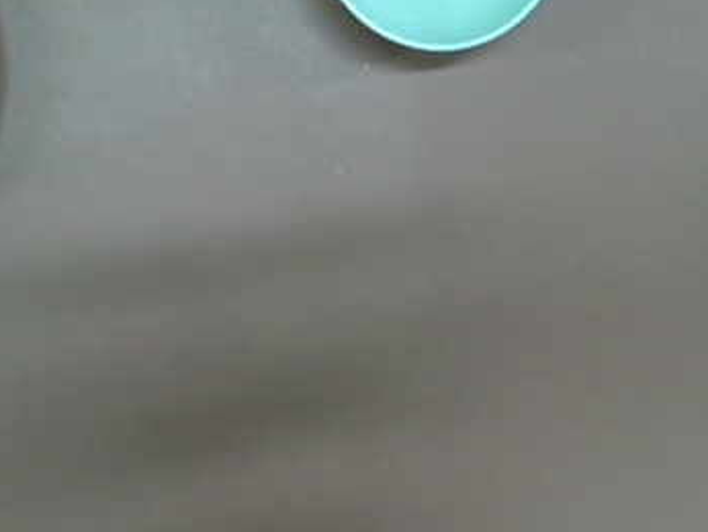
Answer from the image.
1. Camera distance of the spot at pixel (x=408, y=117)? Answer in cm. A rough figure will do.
Around 48 centimetres.
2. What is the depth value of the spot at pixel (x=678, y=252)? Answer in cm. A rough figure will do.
52 centimetres, roughly.
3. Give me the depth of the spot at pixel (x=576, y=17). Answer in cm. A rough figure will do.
Close to 49 centimetres.
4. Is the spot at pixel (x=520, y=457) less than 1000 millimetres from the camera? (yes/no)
Yes
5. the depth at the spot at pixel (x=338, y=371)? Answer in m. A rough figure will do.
The depth is 0.50 metres.
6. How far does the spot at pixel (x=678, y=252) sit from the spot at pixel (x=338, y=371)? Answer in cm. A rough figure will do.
It's about 23 centimetres.
